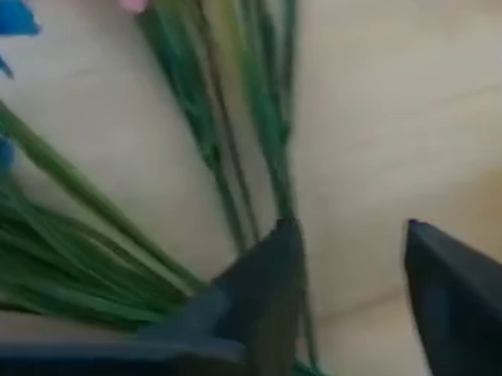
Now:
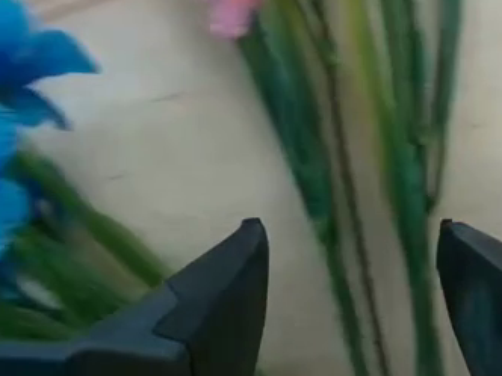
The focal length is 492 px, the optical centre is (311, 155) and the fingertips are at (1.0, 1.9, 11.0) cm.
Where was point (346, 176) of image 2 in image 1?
[224, 120]
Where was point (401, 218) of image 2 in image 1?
[266, 144]
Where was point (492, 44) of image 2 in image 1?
[320, 25]
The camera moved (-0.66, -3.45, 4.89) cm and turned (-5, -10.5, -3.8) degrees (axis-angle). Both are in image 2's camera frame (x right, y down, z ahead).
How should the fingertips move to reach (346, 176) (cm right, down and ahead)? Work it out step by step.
In image 1: (224, 120)
Lens distortion: small
Without the rotation = (224, 120) rotated by (5, 10.5, 3.8) degrees = (319, 75)
Parallax in y = 75 − 176 = -101 px
Pixels from centre = 75 − 155 = -80 px
Depth = (focal length × move down − pixels from centre × move ahead) / parallax = (492 × (-3.45) − (-80) × 4.89) / (-101) = (-1697.4 − (-391.2)) / (-101) = -1306.2 / (-101) = 12.9 cm
Right of the camera = (x − centre x) × depth / focal length = (346 − 311) × 12.9 / 492 = 0.9 cm
Down from the camera = (y − centre y) × depth / focal length = (176 − 155) × 12.9 / 492 = 0.6 cm
From the fingertips = (right, down, depth) − fingertips = (0.9, 0.6, 12.9) − (1.0, 1.9, 11.0) = (-0.1, -1.3, 1.9) cm
Between the fingers? no
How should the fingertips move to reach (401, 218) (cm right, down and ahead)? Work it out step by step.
In image 1: (266, 144)
Lens distortion: small
Without the rotation = (266, 144) rotated by (5, 10.5, 3.8) degrees = (359, 101)
Parallax in y = 101 − 218 = -117 px
Pixels from centre = 101 − 155 = -54 px
Depth = (focal length × move down − pixels from centre × move ahead) / parallax = (492 × (-3.45) − (-54) × 4.89) / (-117) = (-1697.4 − (-264.06)) / (-117) = -1433.34 / (-117) = 12.3 cm
Right of the camera = (x − centre x) × depth / focal length = (401 − 311) × 12.3 / 492 = 2.2 cm
Down from the camera = (y − centre y) × depth / focal length = (218 − 155) × 12.3 / 492 = 1.6 cm
From the fingertips = (right, down, depth) − fingertips = (2.2, 1.6, 12.3) − (1.0, 1.9, 11.0) = (1.2, -0.3, 1.3) cm
Between the fingers? maybe
